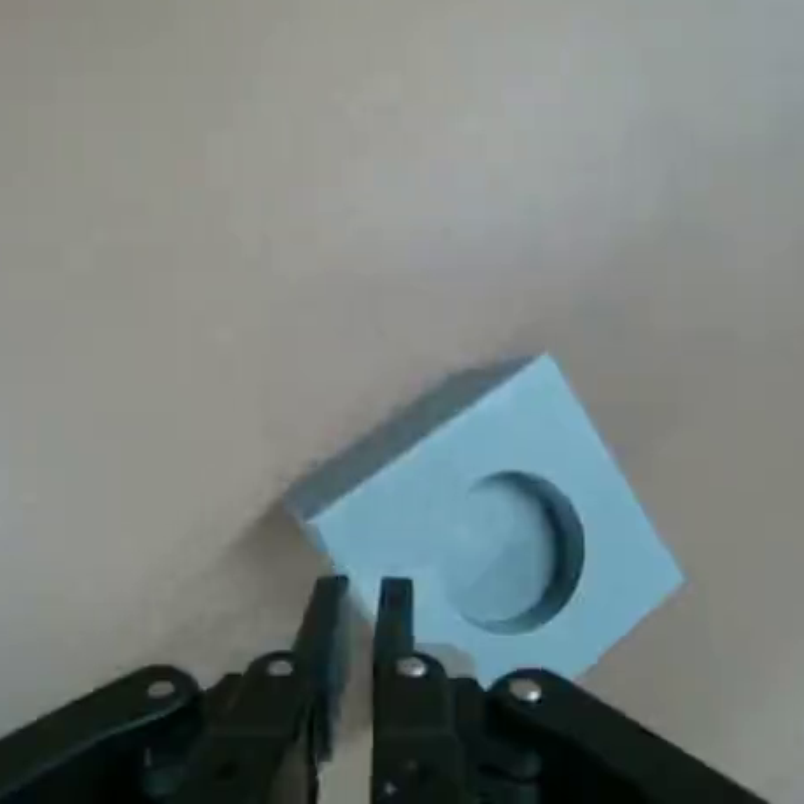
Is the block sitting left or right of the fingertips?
Hmm, right.
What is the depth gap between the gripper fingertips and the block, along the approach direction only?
Approximately 68 millimetres.
